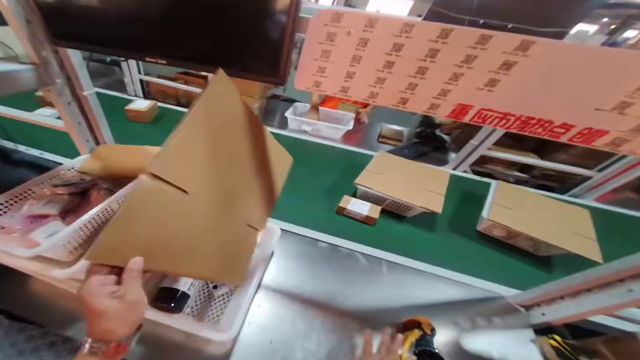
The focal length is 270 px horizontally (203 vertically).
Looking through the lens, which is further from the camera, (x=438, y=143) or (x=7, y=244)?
(x=438, y=143)

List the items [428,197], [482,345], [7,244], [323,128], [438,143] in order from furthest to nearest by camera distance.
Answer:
[438,143]
[323,128]
[428,197]
[482,345]
[7,244]

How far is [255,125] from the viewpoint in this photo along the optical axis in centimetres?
51.9

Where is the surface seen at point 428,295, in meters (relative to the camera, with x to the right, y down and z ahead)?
(0.332, 0.480, 0.910)

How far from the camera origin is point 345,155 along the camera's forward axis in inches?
55.25

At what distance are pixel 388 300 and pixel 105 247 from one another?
84.2 cm

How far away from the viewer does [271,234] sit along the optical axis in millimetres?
769

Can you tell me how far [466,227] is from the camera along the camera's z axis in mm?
1307

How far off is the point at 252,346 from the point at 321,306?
0.25 meters

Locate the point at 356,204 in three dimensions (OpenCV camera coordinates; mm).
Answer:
(135, 131, 1108)

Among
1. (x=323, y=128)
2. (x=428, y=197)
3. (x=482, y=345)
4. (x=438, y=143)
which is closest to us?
(x=482, y=345)

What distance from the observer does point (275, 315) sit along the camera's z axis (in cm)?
69.3

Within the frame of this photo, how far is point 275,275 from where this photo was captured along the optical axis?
799 millimetres

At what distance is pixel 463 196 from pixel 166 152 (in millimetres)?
1470

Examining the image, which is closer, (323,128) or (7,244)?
(7,244)

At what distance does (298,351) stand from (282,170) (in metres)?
0.58

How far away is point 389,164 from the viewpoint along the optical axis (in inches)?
53.94

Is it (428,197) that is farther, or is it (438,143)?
(438,143)

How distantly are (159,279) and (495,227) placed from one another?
125.4 centimetres

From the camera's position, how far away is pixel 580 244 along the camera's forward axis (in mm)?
1193

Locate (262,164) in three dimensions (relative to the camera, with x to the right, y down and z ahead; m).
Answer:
(-0.121, -0.043, 0.554)

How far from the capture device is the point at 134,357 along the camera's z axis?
515 millimetres

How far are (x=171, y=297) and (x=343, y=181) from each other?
97.1cm
